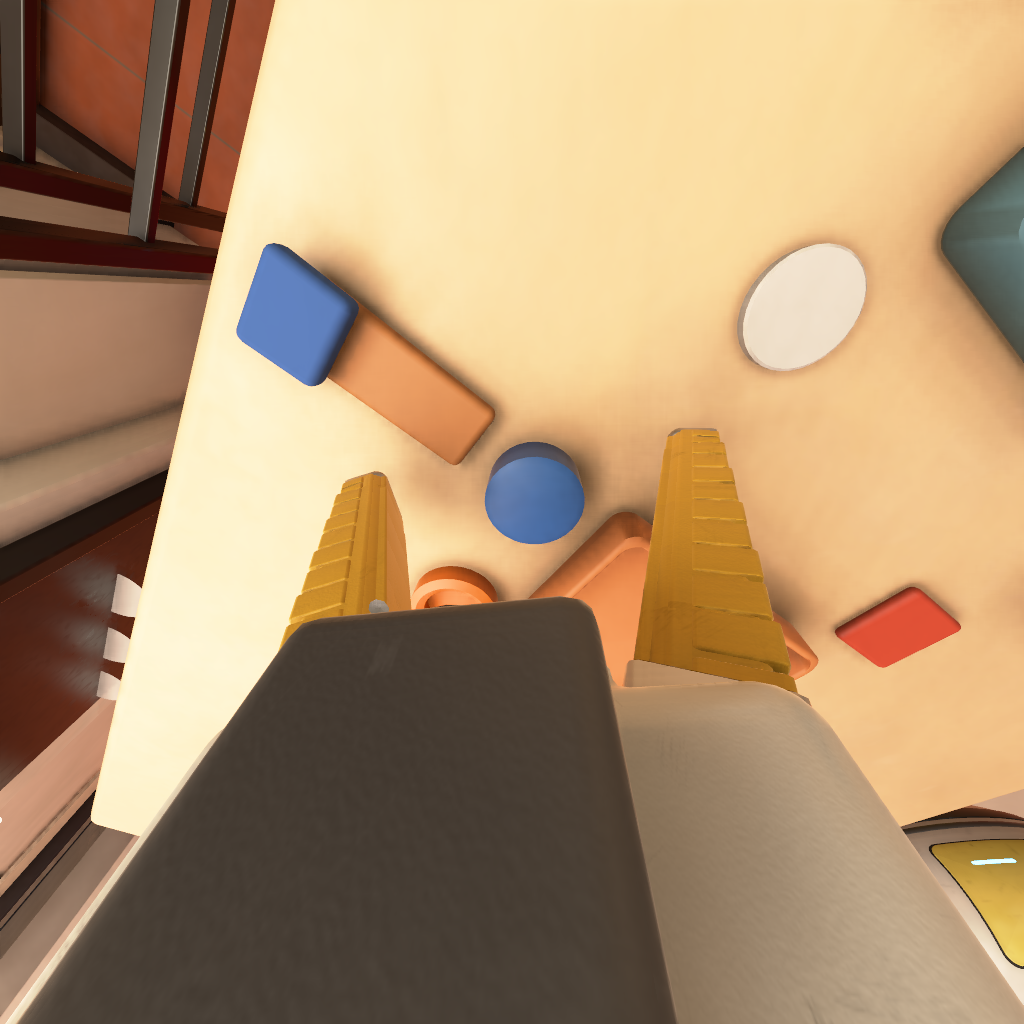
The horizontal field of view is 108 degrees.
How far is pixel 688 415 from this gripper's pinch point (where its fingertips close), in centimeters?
8.3

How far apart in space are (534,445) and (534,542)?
49 millimetres

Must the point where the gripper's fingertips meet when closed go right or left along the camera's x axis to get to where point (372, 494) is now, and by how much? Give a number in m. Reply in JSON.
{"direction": "left", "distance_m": 0.061}

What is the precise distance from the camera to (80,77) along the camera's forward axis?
647 millimetres

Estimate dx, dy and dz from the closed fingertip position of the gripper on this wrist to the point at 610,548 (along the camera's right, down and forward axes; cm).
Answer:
(4.3, 3.3, 1.2)

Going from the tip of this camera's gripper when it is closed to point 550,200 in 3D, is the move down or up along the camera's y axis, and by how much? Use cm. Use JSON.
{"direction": "up", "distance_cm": 9.9}

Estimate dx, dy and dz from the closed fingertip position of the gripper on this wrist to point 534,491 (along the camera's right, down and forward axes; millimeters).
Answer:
(5, 6, 3)

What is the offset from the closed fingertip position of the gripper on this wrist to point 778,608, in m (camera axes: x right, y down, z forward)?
(0.160, 0.075, 0.061)

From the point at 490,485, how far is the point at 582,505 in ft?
0.15

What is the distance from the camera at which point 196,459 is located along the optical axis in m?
0.20

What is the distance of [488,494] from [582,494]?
0.04 meters

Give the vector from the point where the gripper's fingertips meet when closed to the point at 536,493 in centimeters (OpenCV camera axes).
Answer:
(0.6, 0.7, 0.4)

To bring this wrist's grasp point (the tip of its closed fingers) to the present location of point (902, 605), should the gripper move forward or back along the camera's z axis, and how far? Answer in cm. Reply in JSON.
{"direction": "forward", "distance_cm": 4.5}

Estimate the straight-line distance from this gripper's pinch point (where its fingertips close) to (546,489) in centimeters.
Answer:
1.2

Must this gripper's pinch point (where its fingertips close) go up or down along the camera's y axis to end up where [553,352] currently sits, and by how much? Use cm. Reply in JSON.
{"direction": "up", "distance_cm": 5.5}

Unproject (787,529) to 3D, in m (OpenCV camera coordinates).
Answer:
(0.150, 0.010, 0.200)

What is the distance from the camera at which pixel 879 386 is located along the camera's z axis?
16.2cm

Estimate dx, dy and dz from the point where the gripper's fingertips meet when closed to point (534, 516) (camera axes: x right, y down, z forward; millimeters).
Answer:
(5, 17, 10)

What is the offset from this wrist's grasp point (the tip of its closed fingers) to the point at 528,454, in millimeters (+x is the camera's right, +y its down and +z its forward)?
(2, -11, 0)

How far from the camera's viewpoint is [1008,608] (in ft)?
0.72
